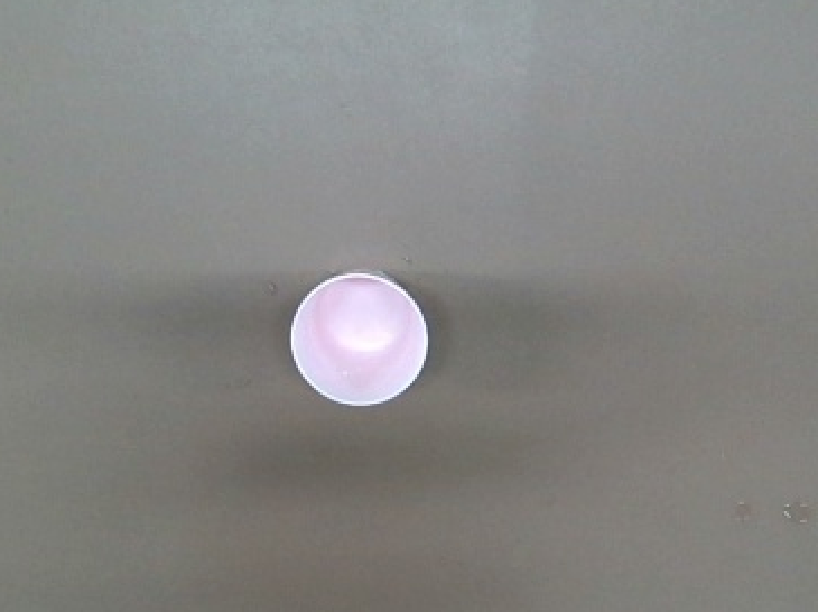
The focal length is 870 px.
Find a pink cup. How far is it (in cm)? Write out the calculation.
Pixel: (359, 339)
Edge pixels: (310, 291), (407, 388)
Apparent size = √((407 − 310)² + (388 − 291)²) = 137 px
Physical size ≈ 8.5 cm
Distance = focal length × physical size ÷ apparent size = 870 × 8.5 ÷ 137 = 54.0 cm
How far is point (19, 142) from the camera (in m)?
0.528
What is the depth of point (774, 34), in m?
0.533
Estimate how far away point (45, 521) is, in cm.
59.6
